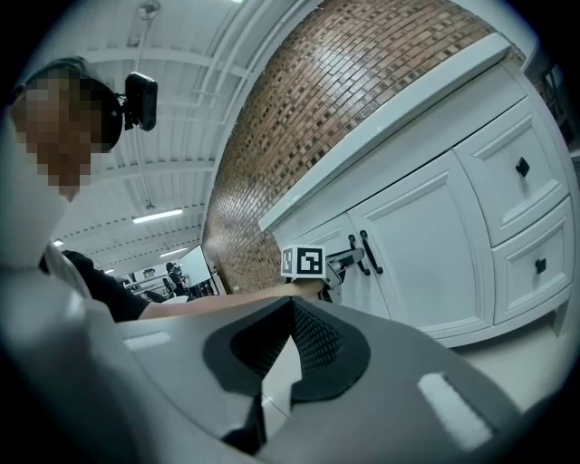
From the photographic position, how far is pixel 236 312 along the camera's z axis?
0.07 meters

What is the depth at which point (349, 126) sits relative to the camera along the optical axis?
2.109ft

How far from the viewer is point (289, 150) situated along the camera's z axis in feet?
3.30

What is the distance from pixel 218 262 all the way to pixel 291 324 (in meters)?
4.15

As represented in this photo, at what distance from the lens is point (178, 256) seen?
4.08 meters

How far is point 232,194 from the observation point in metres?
1.98

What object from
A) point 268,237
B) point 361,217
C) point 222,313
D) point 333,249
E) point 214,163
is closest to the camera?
point 222,313

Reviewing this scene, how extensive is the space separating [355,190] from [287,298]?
0.32m

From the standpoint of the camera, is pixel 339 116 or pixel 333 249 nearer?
pixel 333 249

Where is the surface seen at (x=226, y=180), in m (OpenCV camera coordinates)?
(-1.085, -0.822, 2.084)

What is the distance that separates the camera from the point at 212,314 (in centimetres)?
6.8

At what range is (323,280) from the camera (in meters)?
0.27

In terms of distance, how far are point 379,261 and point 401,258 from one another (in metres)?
0.06

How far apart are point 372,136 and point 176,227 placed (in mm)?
5147

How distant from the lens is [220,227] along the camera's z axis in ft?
9.14

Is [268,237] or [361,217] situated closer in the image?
[361,217]

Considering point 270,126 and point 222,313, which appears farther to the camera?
point 270,126

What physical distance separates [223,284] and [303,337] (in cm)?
431.3

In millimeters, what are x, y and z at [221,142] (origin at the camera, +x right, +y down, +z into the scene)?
(-1161, -1457, 1911)

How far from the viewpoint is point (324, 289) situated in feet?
0.92

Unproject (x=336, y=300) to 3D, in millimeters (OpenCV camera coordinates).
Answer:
(103, 160, 284)

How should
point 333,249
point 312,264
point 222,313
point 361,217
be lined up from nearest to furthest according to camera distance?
point 222,313 → point 312,264 → point 361,217 → point 333,249

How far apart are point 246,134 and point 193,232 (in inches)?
159.66
